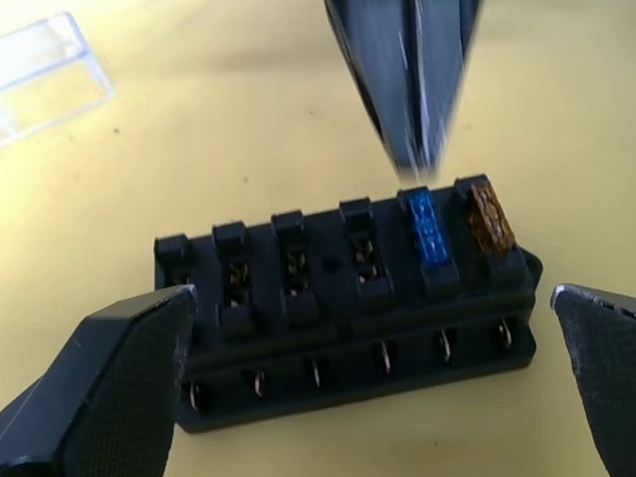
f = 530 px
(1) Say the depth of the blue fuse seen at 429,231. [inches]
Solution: Its depth is about 4.9 inches.
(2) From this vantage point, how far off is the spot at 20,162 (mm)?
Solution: Close to 210 millimeters.
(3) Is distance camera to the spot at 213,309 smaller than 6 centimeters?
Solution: No.
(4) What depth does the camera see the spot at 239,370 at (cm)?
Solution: I'd say 12.4 centimeters.
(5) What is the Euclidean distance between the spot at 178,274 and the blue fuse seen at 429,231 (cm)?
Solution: Just about 6.2 centimeters.
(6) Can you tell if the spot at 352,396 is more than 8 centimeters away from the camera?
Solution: Yes.
